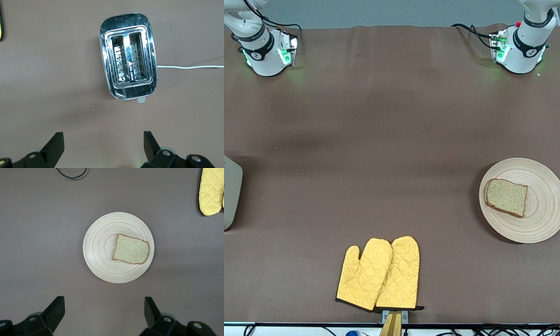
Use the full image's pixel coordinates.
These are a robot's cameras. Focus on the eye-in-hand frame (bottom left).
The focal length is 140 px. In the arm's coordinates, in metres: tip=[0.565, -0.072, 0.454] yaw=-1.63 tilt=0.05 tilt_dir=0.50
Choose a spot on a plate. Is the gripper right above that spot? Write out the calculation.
Plate: pixel (101, 259)
Spot straight below the gripper: (113, 263)
Error right in the picture: about -0.054 m
Error up in the picture: about 0.019 m
Picture right, in the arm's axes = (cos(yaw), sin(yaw)) = (cos(-1.63), sin(-1.63)) = (-0.059, -0.998)
Picture up, in the arm's axes = (-sin(yaw), cos(yaw)) = (0.998, -0.059)
Move = error right * picture right + error up * picture up = -0.054 * (-0.059, -0.998) + 0.019 * (0.998, -0.059) = (0.022, 0.053) m
Target = tip + move = (0.565, -0.072) + (0.022, 0.053) = (0.587, -0.019) m
Distance to move = sqrt(0.022^2 + 0.053^2) = 0.057 m
Lined up (within 0.02 m)? 0.057 >= 0.02, so no
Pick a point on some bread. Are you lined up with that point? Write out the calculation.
Bread: pixel (131, 249)
Spot straight below the gripper: (113, 263)
Error right in the picture: about 0.077 m
Error up in the picture: about 0.061 m
Picture right, in the arm's axes = (cos(yaw), sin(yaw)) = (cos(-1.63), sin(-1.63)) = (-0.059, -0.998)
Picture up, in the arm's axes = (-sin(yaw), cos(yaw)) = (0.998, -0.059)
Move = error right * picture right + error up * picture up = 0.077 * (-0.059, -0.998) + 0.061 * (0.998, -0.059) = (0.056, -0.080) m
Target = tip + move = (0.565, -0.072) + (0.056, -0.080) = (0.621, -0.152) m
Distance to move = sqrt(0.056^2 + (-0.080)^2) = 0.098 m
Lined up (within 0.02 m)? 0.098 >= 0.02, so no
